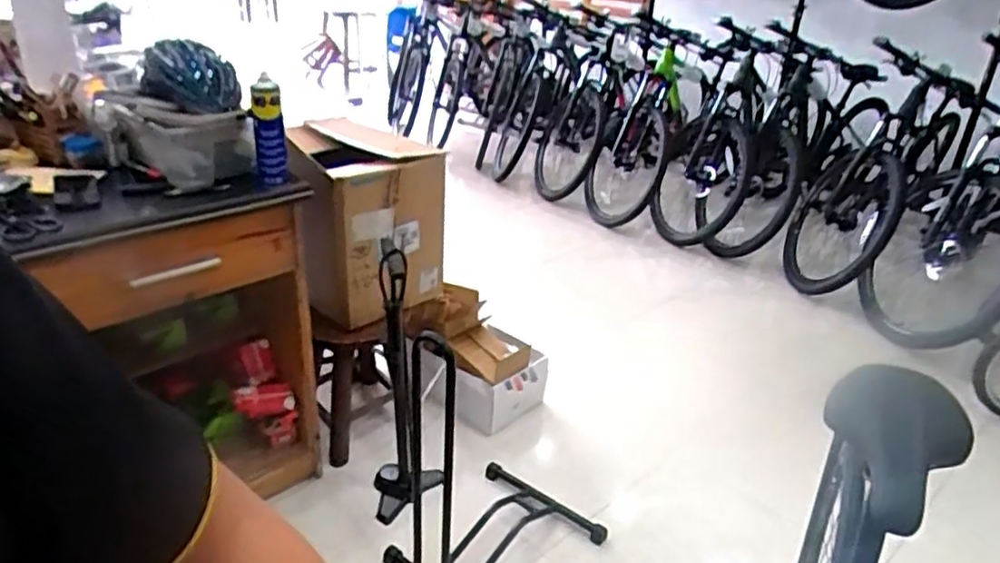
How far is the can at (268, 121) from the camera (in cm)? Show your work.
Opposite edges: (262, 72), (275, 185)
Actual size: about 24.3 cm
Size in the image = sqrt((275 - 262)^2 + (185 - 72)^2) = 114 px
Focal length: about 700 px
Depth = focal length * actual size / size in the image = 700 * 24.3 / 114 = 149.2 cm
